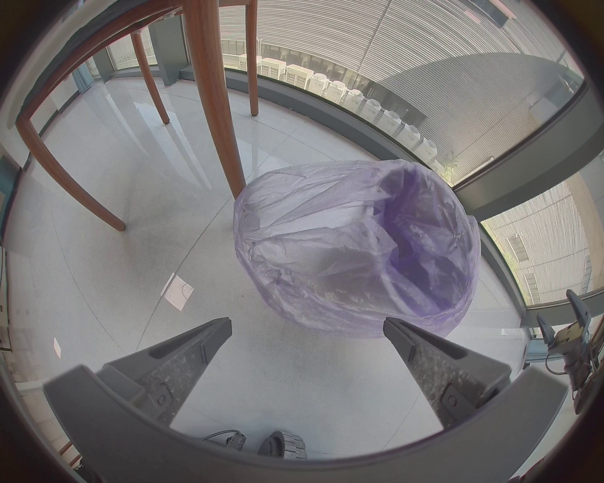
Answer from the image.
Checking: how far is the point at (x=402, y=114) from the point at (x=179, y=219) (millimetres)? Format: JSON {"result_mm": 755}
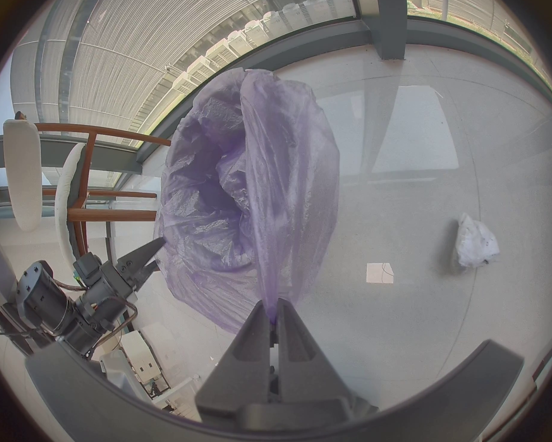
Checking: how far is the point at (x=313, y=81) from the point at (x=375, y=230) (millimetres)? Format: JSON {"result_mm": 401}
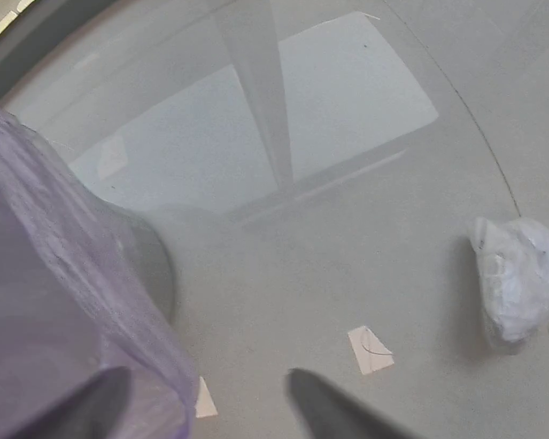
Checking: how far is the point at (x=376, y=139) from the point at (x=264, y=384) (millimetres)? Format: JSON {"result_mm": 247}
